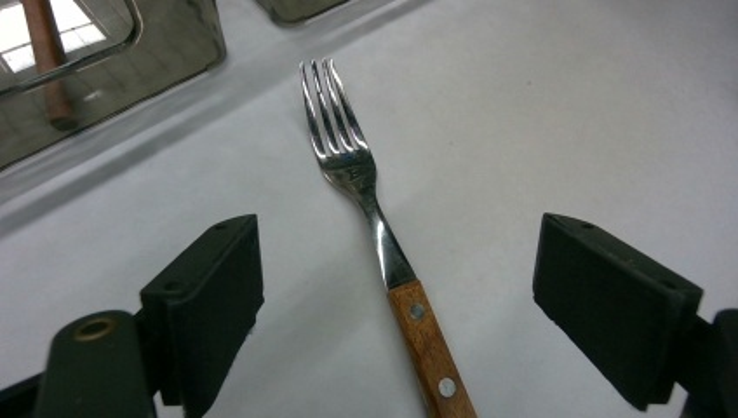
Work out how far the spot at (695, 265) is from the fork near (366, 183).
[A] 3.9 inches [B] 6.3 inches
B
i need the depth for the spot at (343, 141)
[A] 4.0 inches [B] 6.7 inches
B
Depth reading at the fork near (366, 183)?
[A] 31.8 inches [B] 6.4 inches [C] 10.9 inches [D] 18.6 inches
B
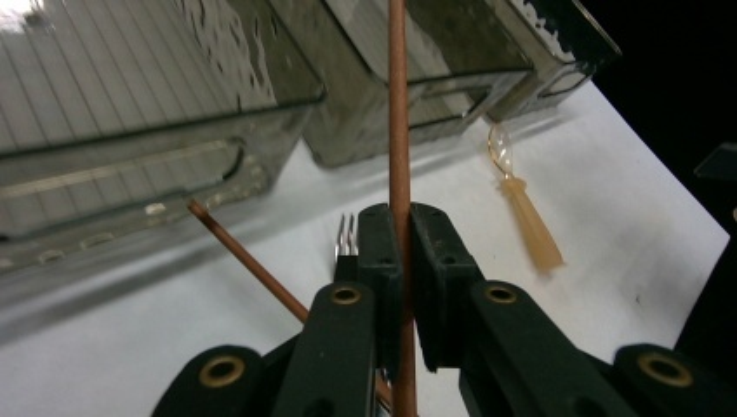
Work out how far the spot at (318, 261) is from the spot at (312, 174).
[A] 0.3 inches [B] 1.1 inches [C] 2.2 inches [D] 0.6 inches
C
i need the depth for the spot at (318, 261)
[A] 29.9 inches [B] 12.4 inches [C] 19.3 inches [D] 8.0 inches
D
Depth reading at the spot at (223, 311)?
[A] 4.5 inches [B] 2.1 inches [C] 6.7 inches [D] 3.1 inches
C
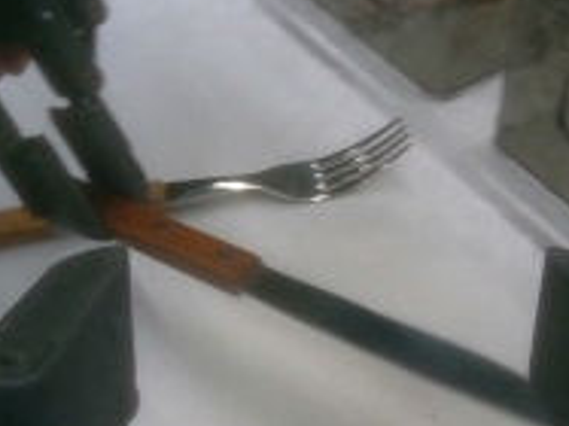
Work out how far the spot at (366, 394) is from the spot at (229, 342).
[A] 1.1 inches [B] 2.1 inches
B
i need the depth for the spot at (281, 415)
[A] 13.5 inches [B] 8.5 inches
B
Depth reading at the spot at (375, 287)?
[A] 6.6 inches [B] 14.4 inches [C] 9.8 inches
C
